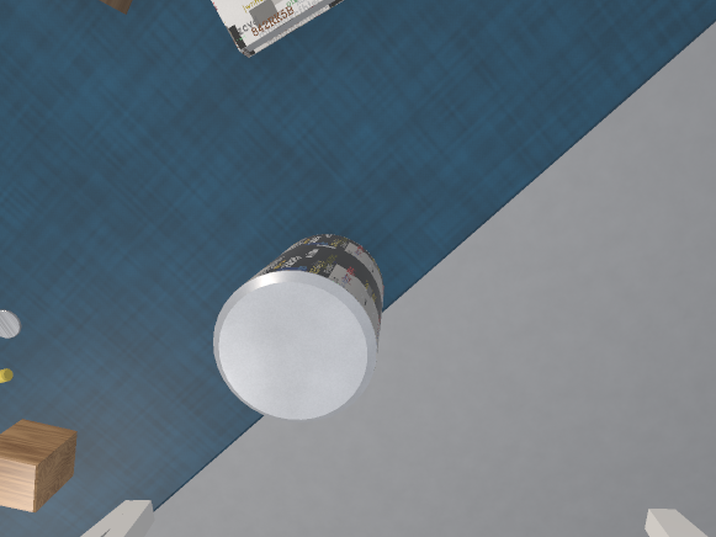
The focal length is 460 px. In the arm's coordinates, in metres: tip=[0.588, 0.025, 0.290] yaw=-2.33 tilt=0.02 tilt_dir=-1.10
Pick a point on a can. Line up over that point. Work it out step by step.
Can: at (303, 330)
Spot straight below the gripper: (398, 259)
Gap right in the image ≈ -0.041 m
Gap up in the image ≈ -0.008 m
Image right, in the arm's axes = (cos(yaw), sin(yaw)) = (cos(-2.33), sin(-2.33)) = (-0.688, -0.725)
Image up, in the arm's axes = (-sin(yaw), cos(yaw)) = (0.725, -0.688)
Move = gap right × image right + gap up × image up = -0.041 × (-0.688, -0.725) + (-0.008) × (0.725, -0.688) = (0.022, 0.035) m
New position = tip + move = (0.588, 0.025) + (0.022, 0.035) = (0.610, 0.060) m
Distance to move = √(0.022² + 0.035²) = 0.041 m
Lined up before the move (within 0.02 m)? 0.041 ≥ 0.02, so no
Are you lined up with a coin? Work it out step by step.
Coin: at (9, 324)
Spot straight below the gripper: (398, 259)
Gap right in the image ≈ -0.267 m
Gap up in the image ≈ -0.048 m
Image right, in the arm's axes = (cos(yaw), sin(yaw)) = (cos(-2.33), sin(-2.33)) = (-0.688, -0.725)
Image up, in the arm's axes = (-sin(yaw), cos(yaw)) = (0.725, -0.688)
Move = gap right × image right + gap up × image up = -0.267 × (-0.688, -0.725) + (-0.048) × (0.725, -0.688) = (0.149, 0.227) m
New position = tip + move = (0.588, 0.025) + (0.149, 0.227) = (0.737, 0.252) m
Distance to move = √(0.149² + 0.227²) = 0.272 m
Lined up (within 0.02 m)? 0.272 ≥ 0.02, so no
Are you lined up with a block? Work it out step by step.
Block: at (35, 463)
Spot straight below the gripper: (398, 259)
Gap right in the image ≈ -0.238 m
Gap up in the image ≈ -0.132 m
Image right, in the arm's axes = (cos(yaw), sin(yaw)) = (cos(-2.33), sin(-2.33)) = (-0.688, -0.725)
Image up, in the arm's axes = (-sin(yaw), cos(yaw)) = (0.725, -0.688)
Move = gap right × image right + gap up × image up = -0.238 × (-0.688, -0.725) + (-0.132) × (0.725, -0.688) = (0.068, 0.263) m
New position = tip + move = (0.588, 0.025) + (0.068, 0.263) = (0.656, 0.288) m
Distance to move = √(0.068² + 0.263²) = 0.272 m
Lined up (within 0.02 m)? 0.272 ≥ 0.02, so no
